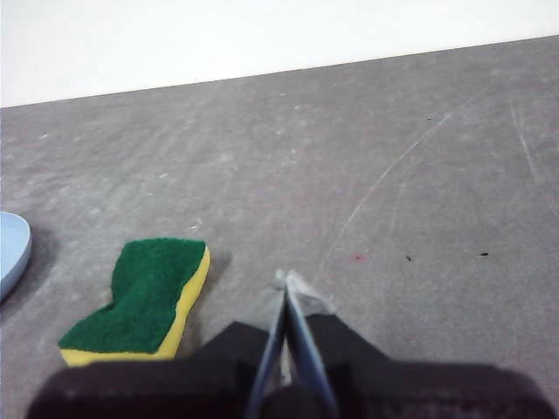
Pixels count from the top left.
How much is the distance from the cloth near 144,298 to the point at 339,196?
0.199 m.

How much is the distance from the point at 176,189 to the point at 344,101?
0.281 m.

How much is the distance from the point at 224,220 to the point at 376,181?
0.153 m.

How much is the distance from the point at 132,82 to the point at 383,72?
0.496 m.

